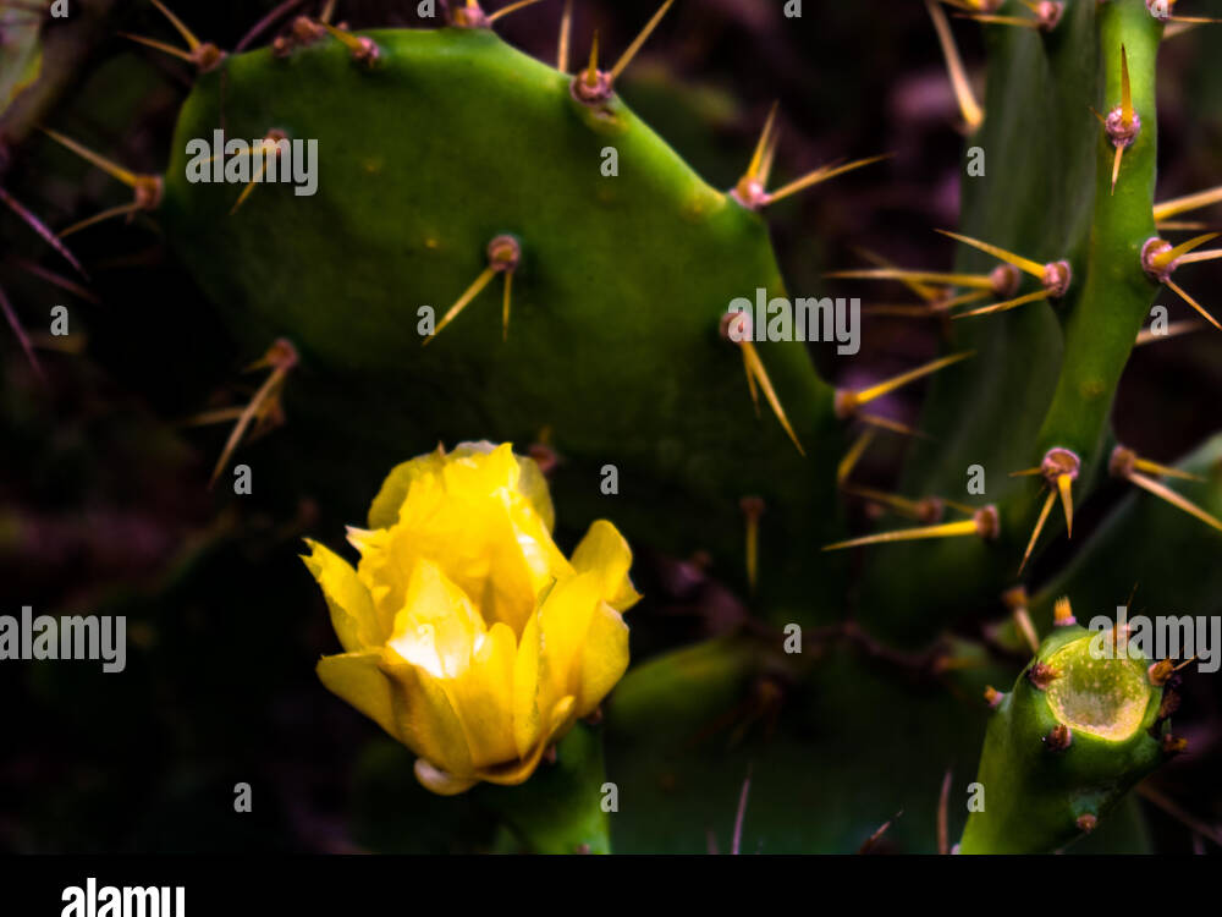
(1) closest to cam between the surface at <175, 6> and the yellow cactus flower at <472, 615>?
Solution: The yellow cactus flower at <472, 615>.
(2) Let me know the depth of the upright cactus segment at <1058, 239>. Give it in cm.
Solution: 42.9 cm.
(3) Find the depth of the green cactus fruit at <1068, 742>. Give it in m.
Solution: 0.356 m.
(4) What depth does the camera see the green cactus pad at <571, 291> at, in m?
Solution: 0.435 m.
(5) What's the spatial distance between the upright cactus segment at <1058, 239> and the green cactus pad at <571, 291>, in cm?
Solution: 10.4 cm.
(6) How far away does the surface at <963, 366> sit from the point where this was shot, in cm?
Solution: 50.2 cm.
